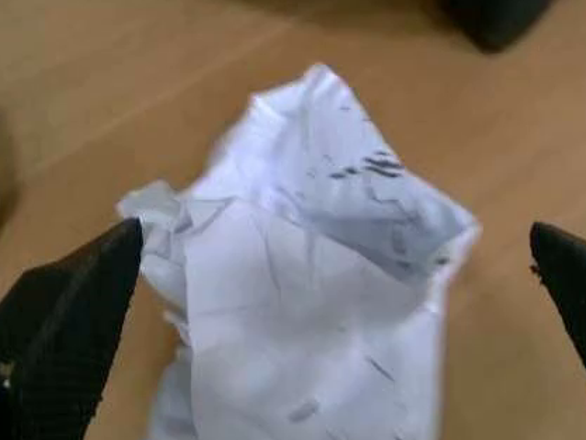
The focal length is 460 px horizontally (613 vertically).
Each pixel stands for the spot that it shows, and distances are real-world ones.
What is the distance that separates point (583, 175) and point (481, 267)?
2.67 inches

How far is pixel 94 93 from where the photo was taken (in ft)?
0.79

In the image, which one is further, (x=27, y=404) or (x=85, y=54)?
(x=85, y=54)

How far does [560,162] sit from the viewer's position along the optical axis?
0.723 ft

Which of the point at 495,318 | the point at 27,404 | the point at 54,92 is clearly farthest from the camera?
the point at 54,92

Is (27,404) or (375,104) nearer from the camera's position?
(27,404)

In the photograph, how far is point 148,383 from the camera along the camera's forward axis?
183 mm

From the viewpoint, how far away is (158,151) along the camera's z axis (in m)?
0.23

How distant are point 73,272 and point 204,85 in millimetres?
160

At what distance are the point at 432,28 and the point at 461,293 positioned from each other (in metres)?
0.11

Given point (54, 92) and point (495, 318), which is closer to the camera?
point (495, 318)

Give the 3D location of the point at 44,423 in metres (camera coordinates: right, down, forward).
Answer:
(-0.042, 0.026, 0.075)

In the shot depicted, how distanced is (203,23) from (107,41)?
54mm

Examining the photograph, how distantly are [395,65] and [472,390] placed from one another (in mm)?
126

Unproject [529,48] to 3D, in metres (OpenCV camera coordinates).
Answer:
(0.126, -0.068, 0.242)

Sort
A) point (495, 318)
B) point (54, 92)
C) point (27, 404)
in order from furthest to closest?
point (54, 92), point (495, 318), point (27, 404)

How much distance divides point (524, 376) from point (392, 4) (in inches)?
6.16

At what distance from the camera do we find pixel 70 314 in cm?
8.4

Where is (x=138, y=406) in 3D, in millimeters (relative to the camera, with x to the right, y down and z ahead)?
(-62, 56, 180)

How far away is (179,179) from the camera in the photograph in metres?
0.22

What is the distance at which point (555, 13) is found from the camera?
24.9cm

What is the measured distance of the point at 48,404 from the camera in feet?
0.25

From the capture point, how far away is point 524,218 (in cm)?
20.9
